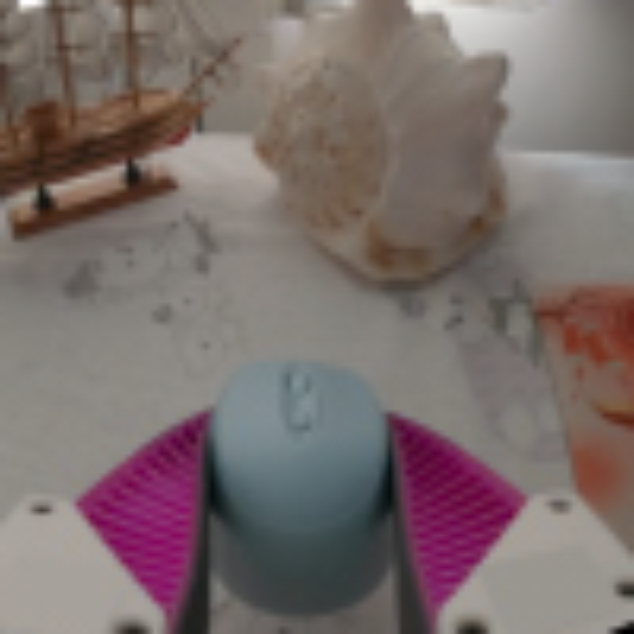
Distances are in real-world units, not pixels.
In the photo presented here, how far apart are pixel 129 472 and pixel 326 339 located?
190 mm

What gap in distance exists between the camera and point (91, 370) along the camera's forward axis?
27.7 centimetres

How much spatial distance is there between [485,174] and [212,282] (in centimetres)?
17.8

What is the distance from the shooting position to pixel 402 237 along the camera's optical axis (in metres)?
0.33

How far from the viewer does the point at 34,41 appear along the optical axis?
0.884 feet

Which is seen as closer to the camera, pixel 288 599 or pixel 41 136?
pixel 288 599

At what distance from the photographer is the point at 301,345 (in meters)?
0.30

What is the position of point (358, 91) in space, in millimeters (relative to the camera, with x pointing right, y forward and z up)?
(25, 302, 129)

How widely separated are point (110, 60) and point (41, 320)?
0.17m

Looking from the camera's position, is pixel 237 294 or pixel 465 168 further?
pixel 237 294

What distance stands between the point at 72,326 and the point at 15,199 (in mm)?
154

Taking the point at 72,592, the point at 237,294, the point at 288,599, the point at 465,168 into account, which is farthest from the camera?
the point at 237,294

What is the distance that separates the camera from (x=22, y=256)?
1.103 ft

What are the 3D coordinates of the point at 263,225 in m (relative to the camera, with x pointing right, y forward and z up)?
(-0.037, 0.374, 0.062)

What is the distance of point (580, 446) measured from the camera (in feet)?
0.82

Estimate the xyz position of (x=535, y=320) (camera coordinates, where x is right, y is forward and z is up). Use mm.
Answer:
(129, 313, -6)

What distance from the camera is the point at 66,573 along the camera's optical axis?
0.267 ft

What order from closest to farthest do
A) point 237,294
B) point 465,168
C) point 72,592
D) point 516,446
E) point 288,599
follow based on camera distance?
point 72,592, point 288,599, point 516,446, point 465,168, point 237,294

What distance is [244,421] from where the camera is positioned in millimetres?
130

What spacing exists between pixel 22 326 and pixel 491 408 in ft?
0.86

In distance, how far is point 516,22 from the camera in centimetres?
56.4

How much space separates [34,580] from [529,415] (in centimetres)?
24.3
